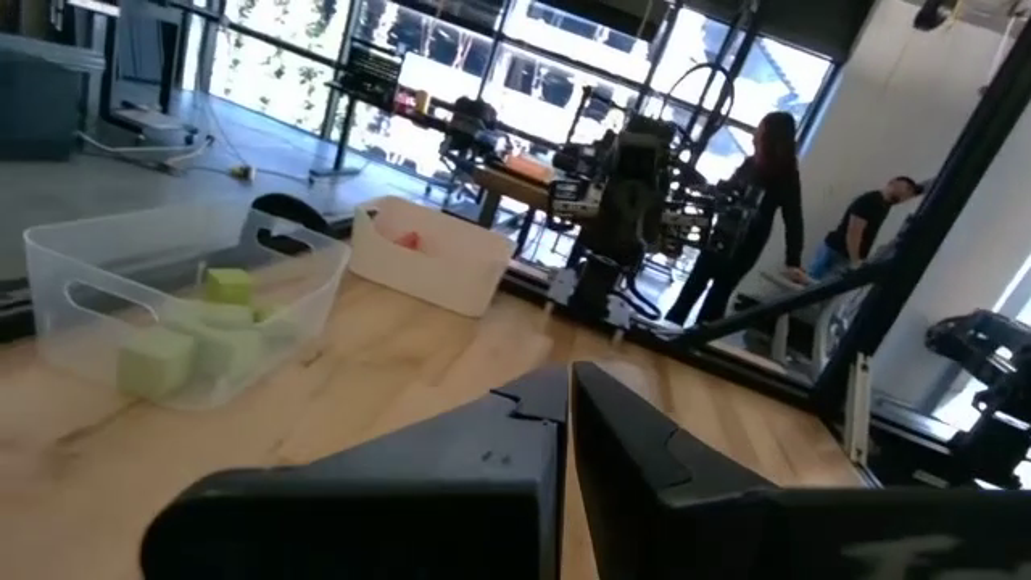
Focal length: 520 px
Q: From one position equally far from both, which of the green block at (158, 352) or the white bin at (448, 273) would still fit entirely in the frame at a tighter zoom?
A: The green block
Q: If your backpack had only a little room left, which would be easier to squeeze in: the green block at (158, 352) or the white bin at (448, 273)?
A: The green block
